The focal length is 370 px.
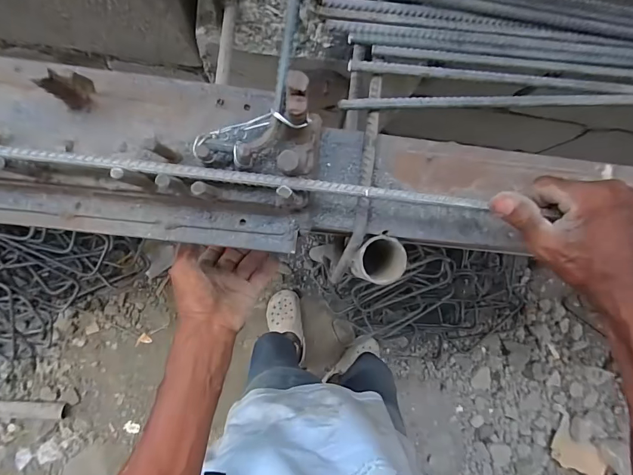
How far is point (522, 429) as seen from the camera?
131.3 cm

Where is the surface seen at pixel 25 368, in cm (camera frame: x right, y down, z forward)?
(-88.3, 39.8, 113.7)

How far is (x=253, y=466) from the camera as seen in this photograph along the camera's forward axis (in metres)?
0.412

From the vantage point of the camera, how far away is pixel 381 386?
773mm

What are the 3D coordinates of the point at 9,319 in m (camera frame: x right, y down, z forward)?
(-0.912, 0.244, 1.111)

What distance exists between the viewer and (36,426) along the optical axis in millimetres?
1132

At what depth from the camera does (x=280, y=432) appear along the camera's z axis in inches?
19.07

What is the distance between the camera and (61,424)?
1.141 m

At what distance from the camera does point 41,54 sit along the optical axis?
60.1 centimetres

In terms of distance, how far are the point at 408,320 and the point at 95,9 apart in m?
1.061

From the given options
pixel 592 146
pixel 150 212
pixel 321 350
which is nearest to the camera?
pixel 150 212

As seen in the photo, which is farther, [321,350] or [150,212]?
[321,350]

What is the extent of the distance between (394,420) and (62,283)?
3.316 ft

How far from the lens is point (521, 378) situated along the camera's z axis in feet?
4.304

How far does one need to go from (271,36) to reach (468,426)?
132.9 centimetres

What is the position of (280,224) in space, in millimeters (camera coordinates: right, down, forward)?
(-34, -12, 357)

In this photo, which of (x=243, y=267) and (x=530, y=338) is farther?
(x=530, y=338)

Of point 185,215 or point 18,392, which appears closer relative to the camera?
point 185,215

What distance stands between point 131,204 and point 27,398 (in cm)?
117.7

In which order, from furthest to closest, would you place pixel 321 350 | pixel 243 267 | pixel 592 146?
pixel 321 350
pixel 592 146
pixel 243 267

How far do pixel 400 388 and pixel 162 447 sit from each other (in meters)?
1.076

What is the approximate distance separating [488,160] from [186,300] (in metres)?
0.334

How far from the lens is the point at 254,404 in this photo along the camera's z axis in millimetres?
552
